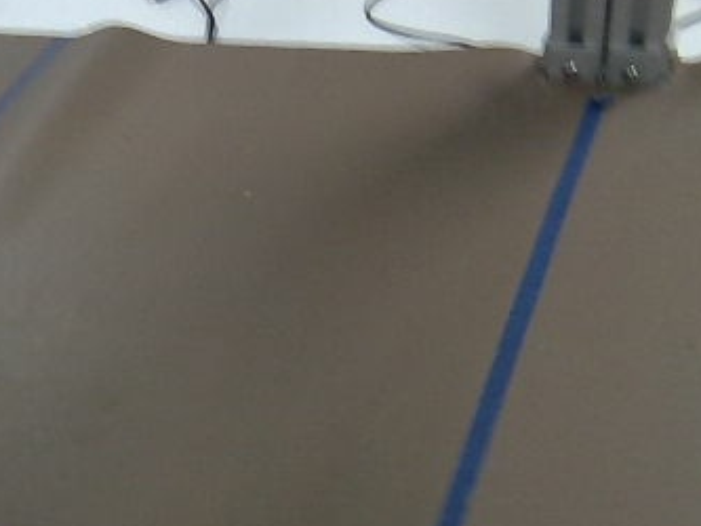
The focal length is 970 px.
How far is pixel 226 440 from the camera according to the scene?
425mm

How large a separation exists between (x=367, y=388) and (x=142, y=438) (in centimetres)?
10.4

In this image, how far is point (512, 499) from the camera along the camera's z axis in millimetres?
395

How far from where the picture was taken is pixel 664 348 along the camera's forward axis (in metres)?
0.435

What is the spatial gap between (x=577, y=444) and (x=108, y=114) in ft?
1.122

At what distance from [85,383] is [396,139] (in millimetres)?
215

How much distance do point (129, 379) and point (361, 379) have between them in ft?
0.362

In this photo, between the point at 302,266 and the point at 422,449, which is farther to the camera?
the point at 302,266

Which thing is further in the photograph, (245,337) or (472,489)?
(245,337)

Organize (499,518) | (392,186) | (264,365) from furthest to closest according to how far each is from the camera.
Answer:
(392,186) → (264,365) → (499,518)

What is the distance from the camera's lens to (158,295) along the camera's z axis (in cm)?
48.6

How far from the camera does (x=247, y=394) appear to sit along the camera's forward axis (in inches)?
17.35

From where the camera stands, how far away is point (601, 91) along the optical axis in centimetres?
54.6

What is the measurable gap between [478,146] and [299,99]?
0.364 ft

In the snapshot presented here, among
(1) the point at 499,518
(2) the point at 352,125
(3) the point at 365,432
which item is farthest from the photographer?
(2) the point at 352,125

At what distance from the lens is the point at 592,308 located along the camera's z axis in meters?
0.453

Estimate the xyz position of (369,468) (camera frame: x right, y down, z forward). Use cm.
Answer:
(0.8, 8.7, 41.0)

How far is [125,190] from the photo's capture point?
0.541m

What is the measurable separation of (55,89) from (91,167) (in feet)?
0.281

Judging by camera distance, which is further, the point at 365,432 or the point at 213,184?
the point at 213,184

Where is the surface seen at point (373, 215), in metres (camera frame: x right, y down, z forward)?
(0.011, -0.024, 0.505)

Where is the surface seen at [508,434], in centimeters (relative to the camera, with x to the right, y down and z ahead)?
(6.5, 7.2, 41.4)

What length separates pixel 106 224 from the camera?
525 mm
